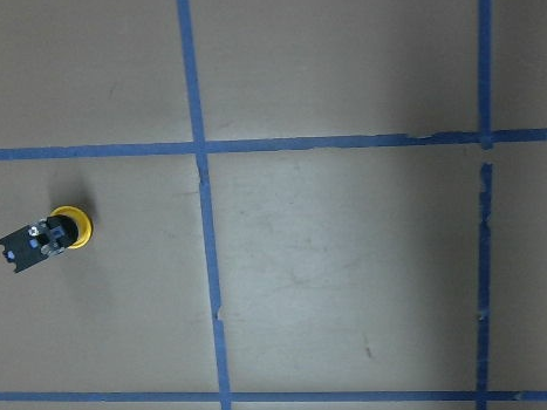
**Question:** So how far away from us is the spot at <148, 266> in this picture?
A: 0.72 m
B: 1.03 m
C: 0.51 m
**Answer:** C

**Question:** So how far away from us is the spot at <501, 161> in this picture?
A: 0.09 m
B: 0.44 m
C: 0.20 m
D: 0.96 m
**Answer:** B

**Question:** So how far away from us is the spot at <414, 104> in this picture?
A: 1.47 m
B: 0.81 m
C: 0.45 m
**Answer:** C

